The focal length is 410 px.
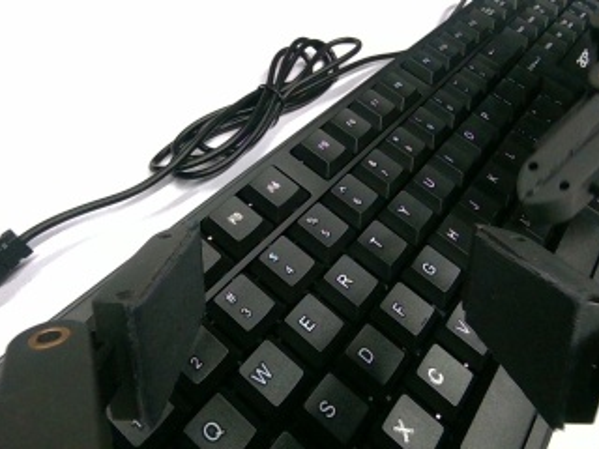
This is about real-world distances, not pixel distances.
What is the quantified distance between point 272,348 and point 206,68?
153 millimetres

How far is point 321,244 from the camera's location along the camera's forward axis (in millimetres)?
134

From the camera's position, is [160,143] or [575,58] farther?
[575,58]

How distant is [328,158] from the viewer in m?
0.154

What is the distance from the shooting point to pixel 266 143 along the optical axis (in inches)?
7.30

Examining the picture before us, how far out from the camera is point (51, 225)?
0.451 ft

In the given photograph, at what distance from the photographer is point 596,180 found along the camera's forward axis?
0.418 ft

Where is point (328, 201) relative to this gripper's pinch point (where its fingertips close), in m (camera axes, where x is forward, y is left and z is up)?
(0.034, -0.001, 0.016)

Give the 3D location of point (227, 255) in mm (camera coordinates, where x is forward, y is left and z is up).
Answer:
(131, 23, -10)

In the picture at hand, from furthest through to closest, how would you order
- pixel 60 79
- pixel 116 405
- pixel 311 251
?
pixel 60 79
pixel 311 251
pixel 116 405

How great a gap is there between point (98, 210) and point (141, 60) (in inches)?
3.60

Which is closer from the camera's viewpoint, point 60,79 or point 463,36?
point 60,79

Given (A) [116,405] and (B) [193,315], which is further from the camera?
(B) [193,315]

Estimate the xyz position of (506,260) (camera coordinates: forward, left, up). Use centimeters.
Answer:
(7.9, -4.1, -0.7)

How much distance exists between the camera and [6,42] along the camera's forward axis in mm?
195

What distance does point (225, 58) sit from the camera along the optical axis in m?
0.213

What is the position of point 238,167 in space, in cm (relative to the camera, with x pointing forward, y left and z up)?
(17.4, 2.6, 2.4)

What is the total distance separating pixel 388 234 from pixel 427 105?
3.07 inches

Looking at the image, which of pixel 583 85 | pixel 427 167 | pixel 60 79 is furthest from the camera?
pixel 583 85

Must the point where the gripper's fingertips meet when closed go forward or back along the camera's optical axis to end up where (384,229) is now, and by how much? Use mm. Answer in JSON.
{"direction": "forward", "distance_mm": 28}

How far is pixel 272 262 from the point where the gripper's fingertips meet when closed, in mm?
23

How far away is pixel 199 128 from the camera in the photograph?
7.06 inches

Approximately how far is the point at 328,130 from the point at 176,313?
110 millimetres

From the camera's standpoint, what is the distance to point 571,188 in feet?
0.404

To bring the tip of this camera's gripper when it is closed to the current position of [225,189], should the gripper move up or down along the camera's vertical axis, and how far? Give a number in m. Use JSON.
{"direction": "up", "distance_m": 0.020}

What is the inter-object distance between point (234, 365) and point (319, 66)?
169 mm

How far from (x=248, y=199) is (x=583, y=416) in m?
0.109
